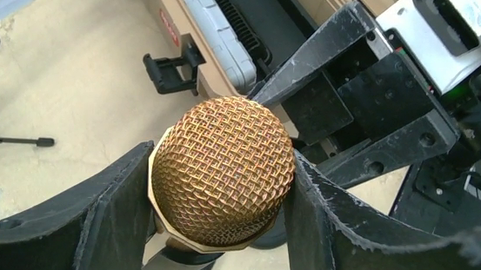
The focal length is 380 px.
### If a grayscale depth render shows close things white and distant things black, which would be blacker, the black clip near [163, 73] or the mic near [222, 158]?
the black clip

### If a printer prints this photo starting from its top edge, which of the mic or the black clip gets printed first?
the black clip

